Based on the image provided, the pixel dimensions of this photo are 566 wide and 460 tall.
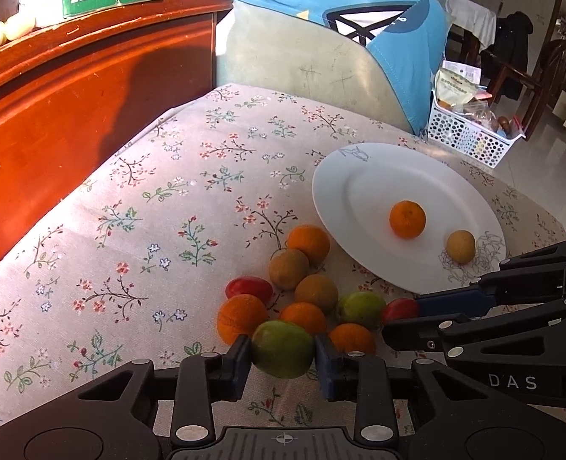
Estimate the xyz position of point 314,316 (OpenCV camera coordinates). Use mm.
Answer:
(19, 51, 181)

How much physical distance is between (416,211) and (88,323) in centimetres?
26.8

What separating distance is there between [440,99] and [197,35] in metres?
1.023

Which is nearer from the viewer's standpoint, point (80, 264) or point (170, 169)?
point (80, 264)

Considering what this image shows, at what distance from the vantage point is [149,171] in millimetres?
301

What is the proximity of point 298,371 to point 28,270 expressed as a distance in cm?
23.6

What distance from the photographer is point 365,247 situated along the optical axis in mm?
241

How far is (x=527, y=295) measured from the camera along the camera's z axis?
0.131 meters

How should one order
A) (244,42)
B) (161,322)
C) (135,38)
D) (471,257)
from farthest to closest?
(244,42) > (135,38) > (471,257) > (161,322)

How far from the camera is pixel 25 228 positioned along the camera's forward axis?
0.762 ft

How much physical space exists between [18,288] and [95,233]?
0.086 m

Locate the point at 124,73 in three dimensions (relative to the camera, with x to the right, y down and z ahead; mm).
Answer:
(-173, -177, 286)

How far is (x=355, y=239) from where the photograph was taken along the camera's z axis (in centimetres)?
24.5

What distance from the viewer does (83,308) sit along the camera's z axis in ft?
0.619

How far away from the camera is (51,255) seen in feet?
0.704

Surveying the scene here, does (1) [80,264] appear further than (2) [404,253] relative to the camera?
No

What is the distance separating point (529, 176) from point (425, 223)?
144.7 cm

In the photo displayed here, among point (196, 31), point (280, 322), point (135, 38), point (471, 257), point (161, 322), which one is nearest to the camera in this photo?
point (280, 322)

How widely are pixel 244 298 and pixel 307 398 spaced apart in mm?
70

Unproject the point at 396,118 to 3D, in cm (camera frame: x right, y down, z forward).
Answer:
(15.4, -15.7, 39.6)

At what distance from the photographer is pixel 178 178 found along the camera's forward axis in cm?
29.7

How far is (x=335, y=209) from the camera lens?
265mm

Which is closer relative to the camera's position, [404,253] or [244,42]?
[404,253]
